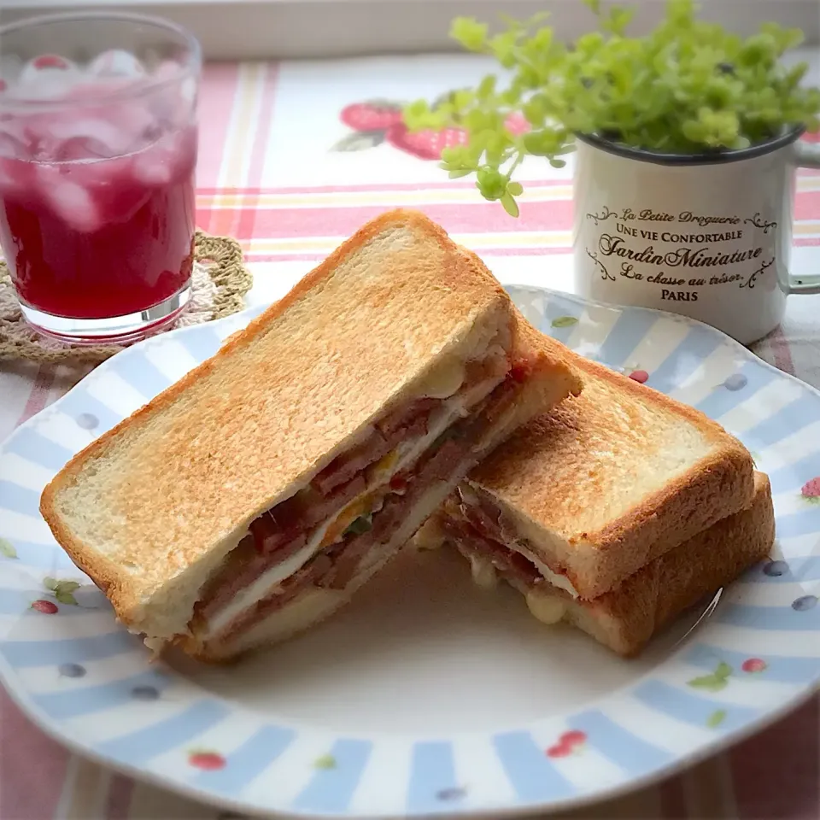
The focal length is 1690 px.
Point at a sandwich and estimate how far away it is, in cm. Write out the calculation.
Location: (305, 446)
Edge pixels: (108, 595), (501, 292)
Size in pixels = √((501 − 108)² + (595 − 292)²) = 496 px
Actual size ≈ 11.5 cm
Distance from the camera = focal length × actual size / size in pixels = 1690 × 11.5 / 496 = 39.2 cm
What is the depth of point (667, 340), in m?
0.43
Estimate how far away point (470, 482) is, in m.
0.39
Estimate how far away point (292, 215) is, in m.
0.53
